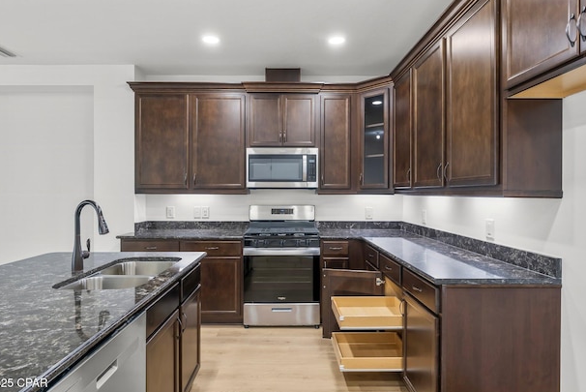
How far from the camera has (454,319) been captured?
171 centimetres

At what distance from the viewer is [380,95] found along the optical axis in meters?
3.52

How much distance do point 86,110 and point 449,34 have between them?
3738 mm

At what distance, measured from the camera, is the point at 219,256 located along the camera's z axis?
11.1 ft

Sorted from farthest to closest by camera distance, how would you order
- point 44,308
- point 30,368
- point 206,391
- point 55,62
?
point 55,62, point 206,391, point 44,308, point 30,368

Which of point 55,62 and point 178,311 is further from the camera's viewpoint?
point 55,62

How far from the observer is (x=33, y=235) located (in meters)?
3.87

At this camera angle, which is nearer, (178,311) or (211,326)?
(178,311)

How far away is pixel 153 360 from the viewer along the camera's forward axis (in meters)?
1.50

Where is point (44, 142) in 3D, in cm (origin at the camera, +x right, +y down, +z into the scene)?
(-283, -61, 386)

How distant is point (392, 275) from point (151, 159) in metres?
2.65

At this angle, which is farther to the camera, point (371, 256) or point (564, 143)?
point (371, 256)

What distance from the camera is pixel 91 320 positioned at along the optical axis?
1118 millimetres

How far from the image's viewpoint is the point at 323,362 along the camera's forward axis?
2.69 meters

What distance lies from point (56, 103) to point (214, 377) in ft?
11.4

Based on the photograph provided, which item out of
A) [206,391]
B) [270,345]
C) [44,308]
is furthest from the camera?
[270,345]

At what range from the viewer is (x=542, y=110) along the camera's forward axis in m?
1.73

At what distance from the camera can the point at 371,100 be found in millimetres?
3584

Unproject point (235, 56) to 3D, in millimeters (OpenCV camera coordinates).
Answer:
(-575, -1390, 3408)

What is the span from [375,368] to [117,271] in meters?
1.75

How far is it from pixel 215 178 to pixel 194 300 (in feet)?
5.51

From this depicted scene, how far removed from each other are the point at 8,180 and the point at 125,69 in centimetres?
187

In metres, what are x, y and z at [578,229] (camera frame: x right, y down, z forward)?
(1.35, 0.16, 1.64)
